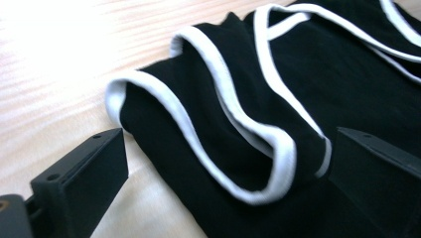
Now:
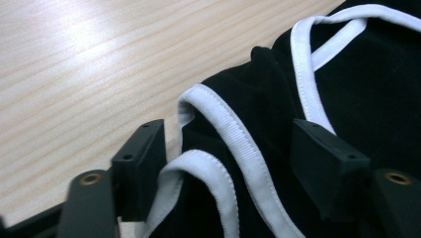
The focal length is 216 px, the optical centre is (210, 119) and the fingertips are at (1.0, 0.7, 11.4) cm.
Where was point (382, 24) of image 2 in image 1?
[317, 18]
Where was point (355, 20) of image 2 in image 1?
[300, 12]
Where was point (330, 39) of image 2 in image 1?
[281, 21]
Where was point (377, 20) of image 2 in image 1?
[315, 15]
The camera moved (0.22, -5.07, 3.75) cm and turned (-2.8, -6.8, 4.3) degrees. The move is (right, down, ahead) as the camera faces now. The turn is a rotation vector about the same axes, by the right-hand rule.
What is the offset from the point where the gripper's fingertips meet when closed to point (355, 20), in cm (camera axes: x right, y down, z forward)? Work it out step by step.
Same point in image 1: (300, 12)
Lens distortion: small
With the camera's turn undone = (300, 12) rotated by (2.8, 6.8, -4.3) degrees = (325, -16)
Disparity in y = -16 - 20 = -36 px
Pixels from centre = -16 - 119 = -135 px
Depth = (focal length · move down - pixels from centre · move ahead) / disparity = (216 · (-5.07) - (-135) · 3.75) / (-36) = (-1095.12 - (-506.25)) / (-36) = -588.87 / (-36) = 16.4 cm
Right of the camera ≈ 11.1 cm
Down from the camera ≈ -7.7 cm
From the fingertips = (right, down, depth) - fingertips = (11.1, -7.7, 16.4) - (1.0, 0.7, 11.4) = (10.1, -8.4, 5.0) cm
If I closed now, would that point be between the fingertips? no
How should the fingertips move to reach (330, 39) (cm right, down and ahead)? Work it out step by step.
Same point in image 1: (281, 21)
Lens distortion: small
With the camera's turn undone = (281, 21) rotated by (2.8, 6.8, -4.3) degrees = (304, -3)
Disparity in y = -3 - 39 = -42 px
Pixels from centre = -3 - 119 = -122 px
Depth = (focal length · move down - pixels from centre · move ahead) / disparity = (216 · (-5.07) - (-122) · 3.75) / (-42) = (-1095.12 - (-457.5)) / (-42) = -637.62 / (-42) = 15.2 cm
Right of the camera = (x - centre x) · depth / focal length = (330 - 210) · 15.2 / 216 = 8.4 cm
Down from the camera = (y - centre y) · depth / focal length = (39 - 119) · 15.2 / 216 = -5.6 cm
From the fingertips = (right, down, depth) - fingertips = (8.4, -5.6, 15.2) - (1.0, 0.7, 11.4) = (7.4, -6.3, 3.8) cm
If I closed now, would that point be between the fingertips? no
